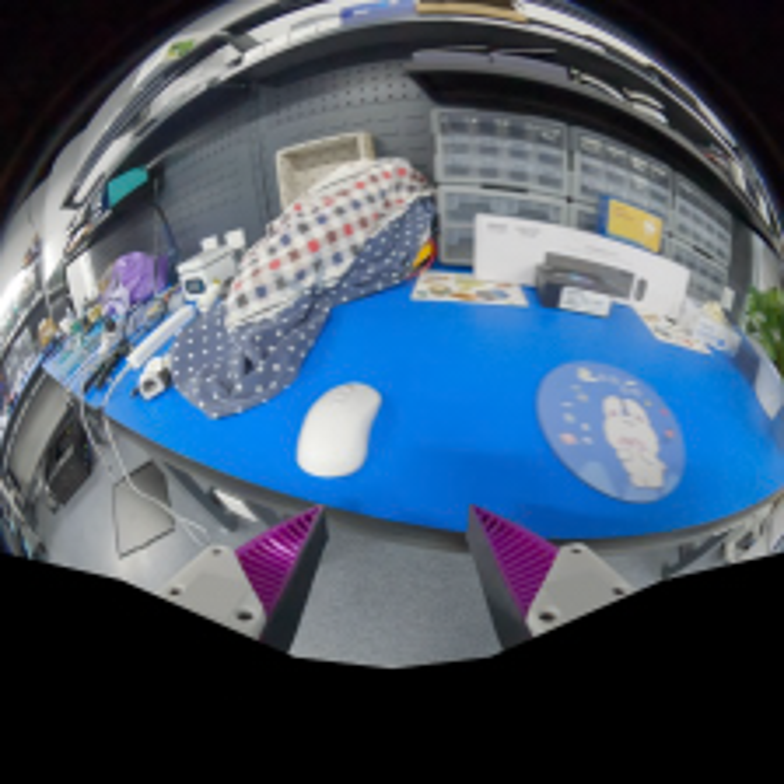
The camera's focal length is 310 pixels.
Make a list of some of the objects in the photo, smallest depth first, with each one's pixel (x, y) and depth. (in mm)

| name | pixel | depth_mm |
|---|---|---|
| white computer mouse | [334, 435] | 269 |
| round blue mouse pad | [607, 425] | 277 |
| polka dot cloth | [222, 372] | 398 |
| polka dot cloth | [323, 232] | 451 |
| black electronic device | [561, 281] | 462 |
| white cardboard box | [502, 250] | 528 |
| sticker sheet | [467, 288] | 554 |
| white power strip | [183, 316] | 573 |
| beige storage basket | [299, 169] | 669 |

